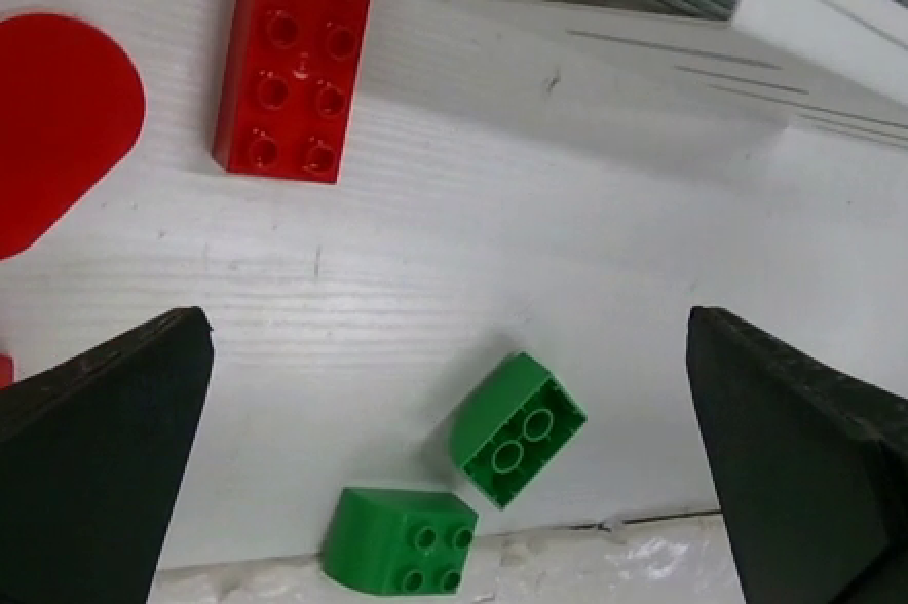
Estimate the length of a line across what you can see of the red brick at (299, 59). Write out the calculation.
Real size: about 3.5 cm
Edges: (228, 48), (358, 68)
Apparent size = sqrt((358 - 228)^2 + (68 - 48)^2) = 132 px
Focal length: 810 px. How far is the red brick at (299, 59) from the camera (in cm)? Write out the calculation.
Distance from the camera = focal length * real size / apparent size = 810 * 3.5 / 132 = 21.5 cm
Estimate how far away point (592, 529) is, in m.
0.36
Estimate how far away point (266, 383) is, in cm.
25.8
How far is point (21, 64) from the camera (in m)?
0.17
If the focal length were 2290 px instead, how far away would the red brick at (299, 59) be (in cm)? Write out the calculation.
Distance from the camera = focal length * real size / apparent size = 2290 * 3.5 / 132 = 60.7 cm
